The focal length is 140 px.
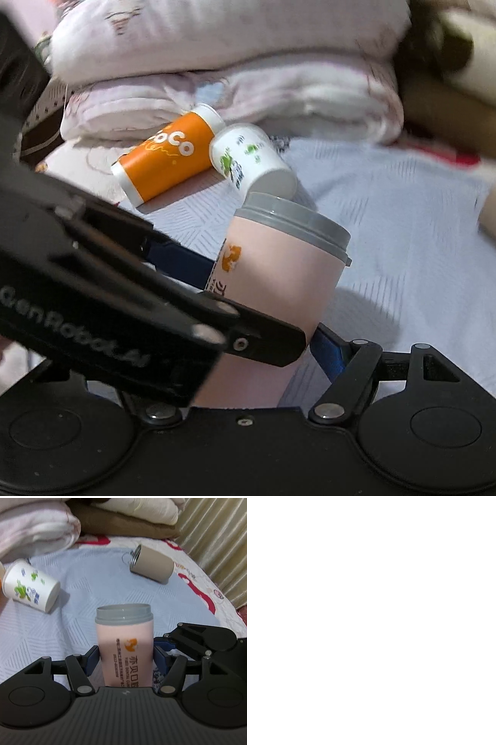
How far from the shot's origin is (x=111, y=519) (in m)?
0.409

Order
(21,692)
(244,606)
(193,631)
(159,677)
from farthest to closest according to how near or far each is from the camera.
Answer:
(244,606)
(159,677)
(193,631)
(21,692)

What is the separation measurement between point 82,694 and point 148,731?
35 millimetres

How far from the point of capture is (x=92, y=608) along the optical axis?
244mm

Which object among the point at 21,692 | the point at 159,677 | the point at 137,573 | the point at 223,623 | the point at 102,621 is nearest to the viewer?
the point at 21,692

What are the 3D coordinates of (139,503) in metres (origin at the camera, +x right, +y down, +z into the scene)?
(0.059, -0.435, 0.386)

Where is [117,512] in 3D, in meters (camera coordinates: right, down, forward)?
(-0.024, -0.406, 0.413)

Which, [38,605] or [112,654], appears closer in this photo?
[112,654]

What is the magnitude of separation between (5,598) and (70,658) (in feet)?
0.655

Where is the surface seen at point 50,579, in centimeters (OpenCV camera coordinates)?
(-10.4, -5.8, 17.6)

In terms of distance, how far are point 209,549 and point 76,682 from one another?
1.169 meters

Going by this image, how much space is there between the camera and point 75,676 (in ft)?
0.240

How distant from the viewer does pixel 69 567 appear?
0.915 ft

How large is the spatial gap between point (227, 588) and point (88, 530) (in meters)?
0.921

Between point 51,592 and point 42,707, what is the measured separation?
0.164 meters

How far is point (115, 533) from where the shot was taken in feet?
1.559

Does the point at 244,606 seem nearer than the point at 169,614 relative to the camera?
No

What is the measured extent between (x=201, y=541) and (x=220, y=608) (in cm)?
71.0

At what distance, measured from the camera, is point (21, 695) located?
0.048 meters

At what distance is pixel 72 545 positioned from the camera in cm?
33.6

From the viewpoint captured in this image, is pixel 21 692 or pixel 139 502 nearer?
pixel 21 692

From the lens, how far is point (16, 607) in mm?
184

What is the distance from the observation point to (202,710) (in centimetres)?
4.3
